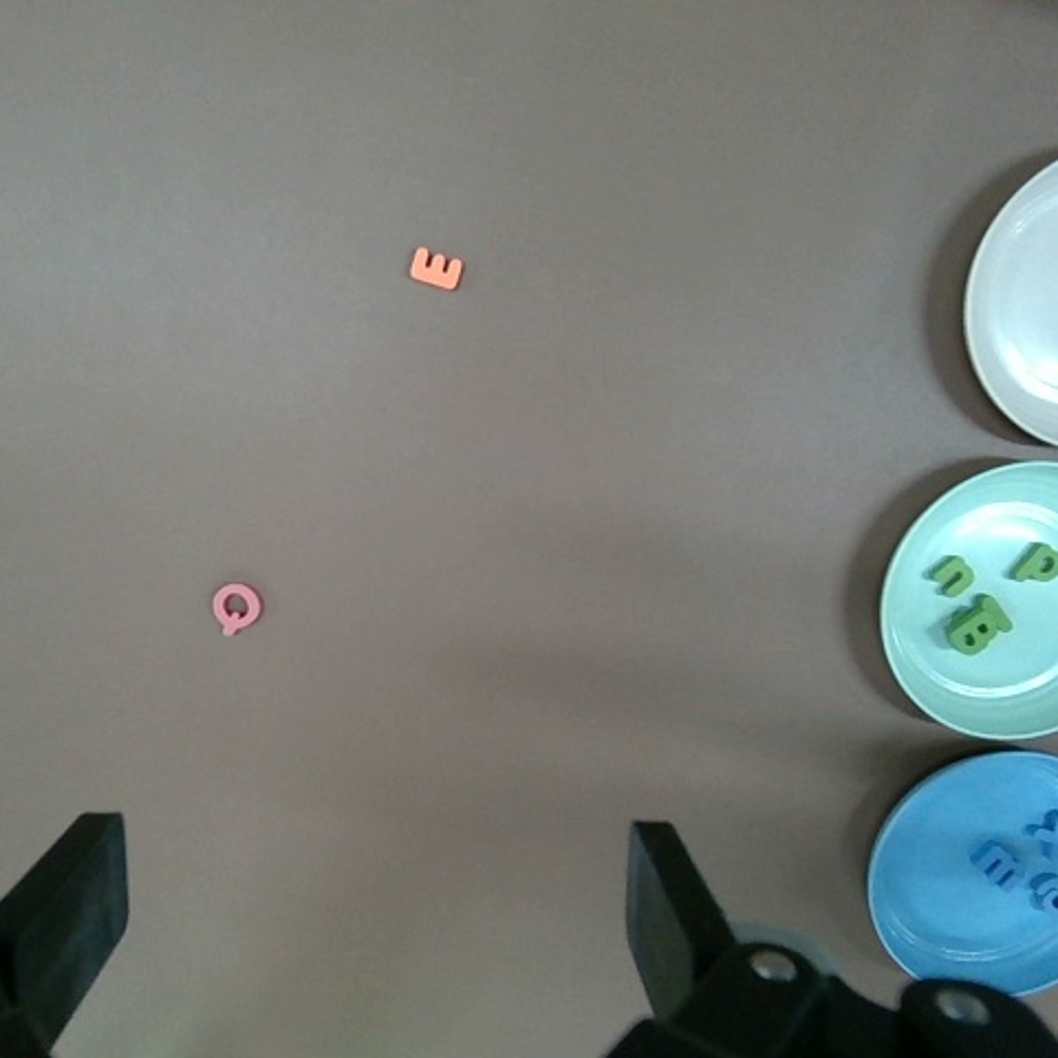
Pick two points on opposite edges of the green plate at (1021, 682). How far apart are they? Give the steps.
Real span ≈ 19.3 cm
Edges: (1005, 468), (1005, 737)
Span in pixels = 737 - 468 = 269 px
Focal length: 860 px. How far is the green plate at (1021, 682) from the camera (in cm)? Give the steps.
Depth = focal length · real span / span in pixels = 860 · 19.3 / 269 = 61.7 cm
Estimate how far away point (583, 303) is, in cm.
57.7
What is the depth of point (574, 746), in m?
0.63
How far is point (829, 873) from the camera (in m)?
0.65
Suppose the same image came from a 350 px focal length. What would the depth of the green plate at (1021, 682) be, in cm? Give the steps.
Depth = focal length · real span / span in pixels = 350 · 19.3 / 269 = 25.1 cm
